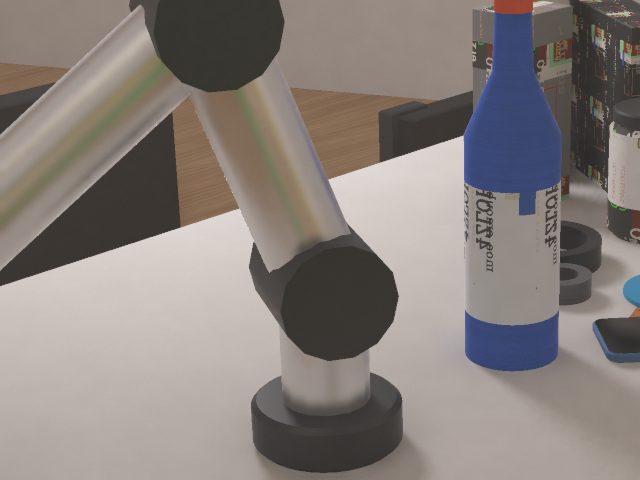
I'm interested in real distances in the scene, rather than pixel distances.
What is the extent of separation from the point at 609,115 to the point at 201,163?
2434mm

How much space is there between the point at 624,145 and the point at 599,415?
1.278ft

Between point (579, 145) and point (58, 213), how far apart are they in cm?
83.5

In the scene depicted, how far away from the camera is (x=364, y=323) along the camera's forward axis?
3.553 feet

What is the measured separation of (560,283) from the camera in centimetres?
137.7

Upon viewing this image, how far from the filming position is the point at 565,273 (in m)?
1.414

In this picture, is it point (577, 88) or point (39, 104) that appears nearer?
point (39, 104)

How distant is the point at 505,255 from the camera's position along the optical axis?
1223 millimetres

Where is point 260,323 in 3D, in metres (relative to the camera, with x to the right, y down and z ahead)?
(-0.052, 0.073, 1.366)

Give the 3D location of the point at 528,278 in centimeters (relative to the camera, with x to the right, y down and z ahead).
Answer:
(16.3, 3.0, 122.9)

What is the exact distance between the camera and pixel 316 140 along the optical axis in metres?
4.144

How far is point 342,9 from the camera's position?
4517 mm

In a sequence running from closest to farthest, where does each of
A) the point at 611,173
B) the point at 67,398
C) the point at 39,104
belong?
1. the point at 39,104
2. the point at 67,398
3. the point at 611,173

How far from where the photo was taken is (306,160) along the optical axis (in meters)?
1.055

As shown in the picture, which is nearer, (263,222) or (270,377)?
(263,222)

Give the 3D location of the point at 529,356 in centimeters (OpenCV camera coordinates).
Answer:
(16.7, 9.3, 125.3)

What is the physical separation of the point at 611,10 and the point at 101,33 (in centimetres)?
345.0

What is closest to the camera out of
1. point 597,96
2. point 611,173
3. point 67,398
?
point 67,398

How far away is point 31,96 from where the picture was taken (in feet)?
9.855

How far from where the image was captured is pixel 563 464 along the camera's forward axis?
1108mm

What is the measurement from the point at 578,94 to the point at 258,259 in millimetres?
696

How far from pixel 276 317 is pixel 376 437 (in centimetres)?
11.2

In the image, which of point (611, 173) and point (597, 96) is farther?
point (597, 96)
